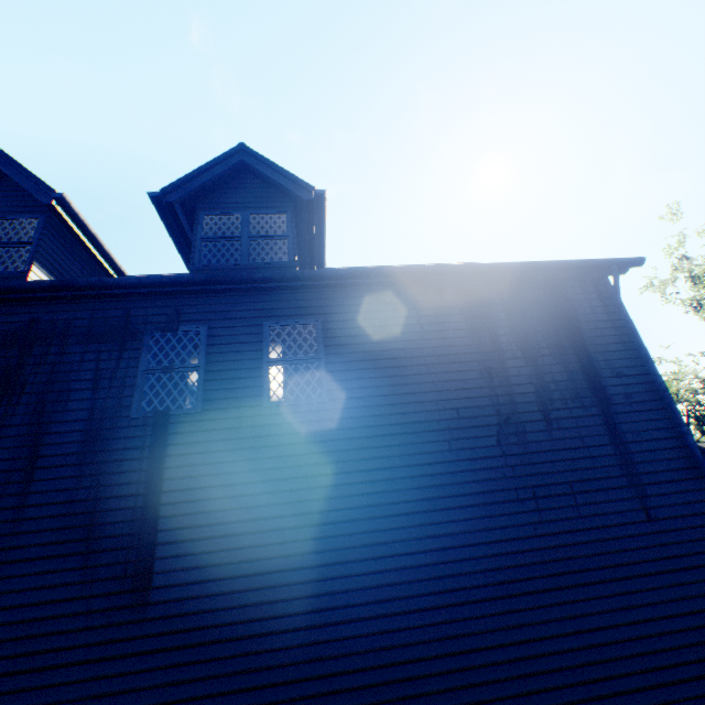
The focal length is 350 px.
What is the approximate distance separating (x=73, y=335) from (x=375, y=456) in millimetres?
5465

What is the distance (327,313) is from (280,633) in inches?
189

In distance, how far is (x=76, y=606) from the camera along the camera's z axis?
4.42 metres

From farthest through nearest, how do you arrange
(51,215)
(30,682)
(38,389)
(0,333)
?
1. (51,215)
2. (0,333)
3. (38,389)
4. (30,682)

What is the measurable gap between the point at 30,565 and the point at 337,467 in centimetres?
415

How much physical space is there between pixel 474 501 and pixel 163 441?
15.7ft

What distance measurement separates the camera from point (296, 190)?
7.46 metres

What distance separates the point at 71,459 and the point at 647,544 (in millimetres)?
8584

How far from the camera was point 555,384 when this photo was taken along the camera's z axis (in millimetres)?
6277

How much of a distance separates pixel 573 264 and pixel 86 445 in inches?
358

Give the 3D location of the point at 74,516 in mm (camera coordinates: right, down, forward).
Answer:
(-3819, 2246, 4840)

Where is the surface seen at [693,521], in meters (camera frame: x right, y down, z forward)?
(5.26, 2.61, 5.43)

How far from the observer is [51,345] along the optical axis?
5883 millimetres

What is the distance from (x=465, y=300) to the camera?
273 inches

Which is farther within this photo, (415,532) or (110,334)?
(110,334)

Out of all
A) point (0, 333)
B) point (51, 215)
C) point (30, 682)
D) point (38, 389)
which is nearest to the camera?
point (30, 682)

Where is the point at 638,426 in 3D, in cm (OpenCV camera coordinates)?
(490, 128, 605)

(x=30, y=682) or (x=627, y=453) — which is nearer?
(x=30, y=682)

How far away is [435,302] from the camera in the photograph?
6859mm

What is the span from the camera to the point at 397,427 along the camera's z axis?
18.8 feet

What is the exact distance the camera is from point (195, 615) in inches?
176

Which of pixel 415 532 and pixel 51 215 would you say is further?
pixel 51 215

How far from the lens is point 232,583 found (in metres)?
4.64
